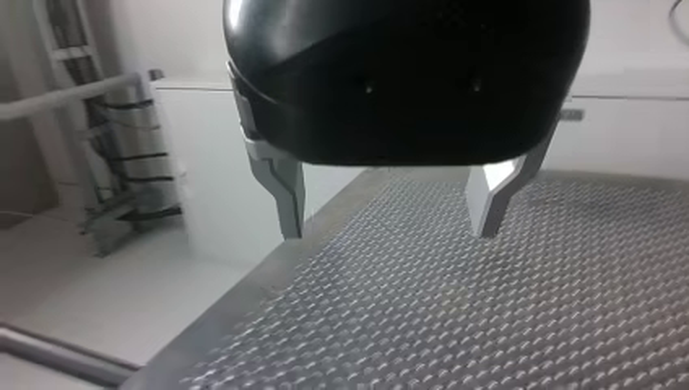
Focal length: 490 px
(1) The point at 52,177 vs the point at 665,233, which is nearer the lens?
Solution: the point at 665,233
(2) What's the camera depth reading for the point at 351,299 (m)? A rough figure will do.
Solution: 0.5 metres
(3) What's the depth to the point at 26,158 (m)? A rough figure will do.
Solution: 2.4 metres
(4) Would you say the point at 280,283 or the point at 197,20 is farther from the camera?
Solution: the point at 197,20
